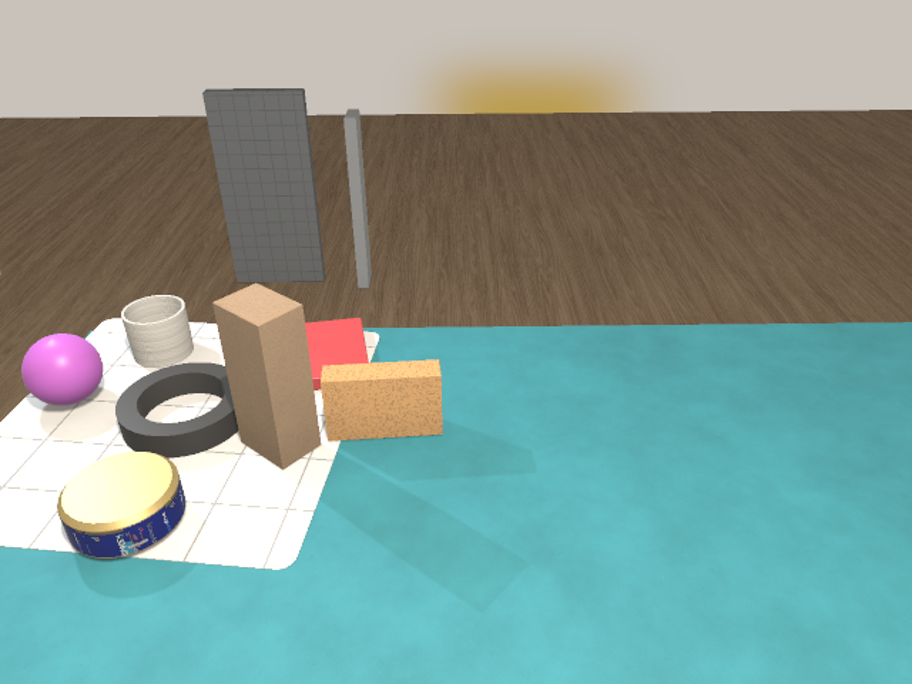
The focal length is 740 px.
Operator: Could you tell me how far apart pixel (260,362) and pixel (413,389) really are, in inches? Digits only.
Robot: 5
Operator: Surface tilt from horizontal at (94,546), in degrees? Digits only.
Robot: 90
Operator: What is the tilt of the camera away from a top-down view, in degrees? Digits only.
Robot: 58
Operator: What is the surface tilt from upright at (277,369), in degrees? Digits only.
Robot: 0
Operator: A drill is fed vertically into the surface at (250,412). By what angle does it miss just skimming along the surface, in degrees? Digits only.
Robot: 0
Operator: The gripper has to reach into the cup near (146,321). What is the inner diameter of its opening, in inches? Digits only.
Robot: 2
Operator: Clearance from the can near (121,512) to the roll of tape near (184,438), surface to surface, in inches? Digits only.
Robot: 1
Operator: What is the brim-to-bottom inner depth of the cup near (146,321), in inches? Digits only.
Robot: 2
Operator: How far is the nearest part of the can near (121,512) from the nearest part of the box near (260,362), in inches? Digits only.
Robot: 3
